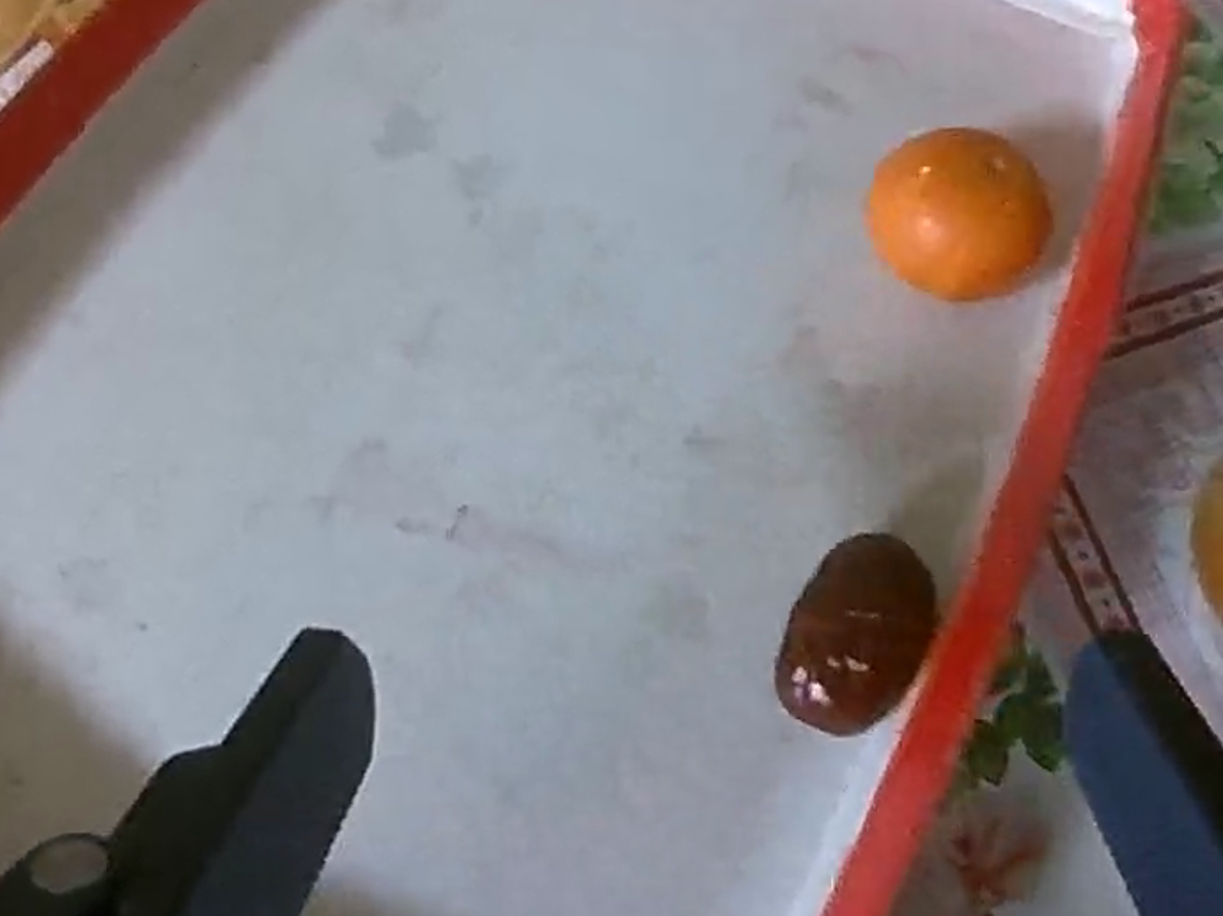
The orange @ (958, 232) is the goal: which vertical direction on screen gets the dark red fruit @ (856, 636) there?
up
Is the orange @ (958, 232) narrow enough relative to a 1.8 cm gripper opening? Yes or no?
no
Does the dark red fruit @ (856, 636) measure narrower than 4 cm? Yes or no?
yes
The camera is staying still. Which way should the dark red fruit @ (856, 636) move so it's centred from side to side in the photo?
left
